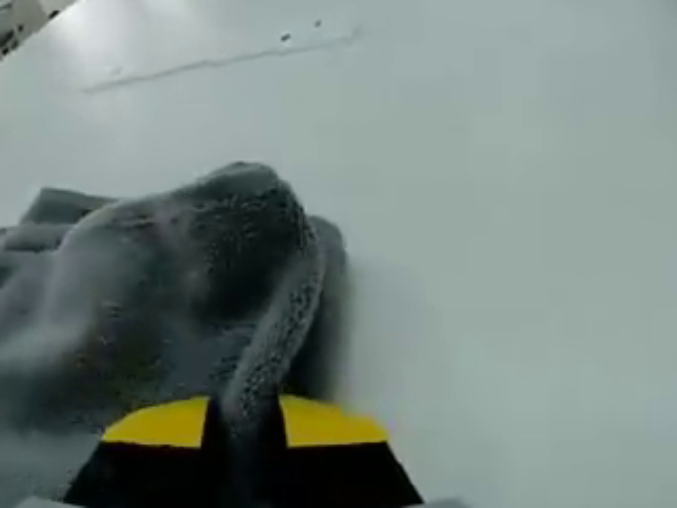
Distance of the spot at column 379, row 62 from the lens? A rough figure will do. I'd estimate 30 centimeters.
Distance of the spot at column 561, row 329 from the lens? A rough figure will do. I'd estimate 16 centimeters.
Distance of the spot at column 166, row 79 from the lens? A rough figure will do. I'd estimate 36 centimeters.
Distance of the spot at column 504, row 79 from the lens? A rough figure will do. I'd estimate 26 centimeters.
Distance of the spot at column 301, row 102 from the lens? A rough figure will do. I'd estimate 29 centimeters.
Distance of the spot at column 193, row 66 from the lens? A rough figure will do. I'd estimate 37 centimeters.
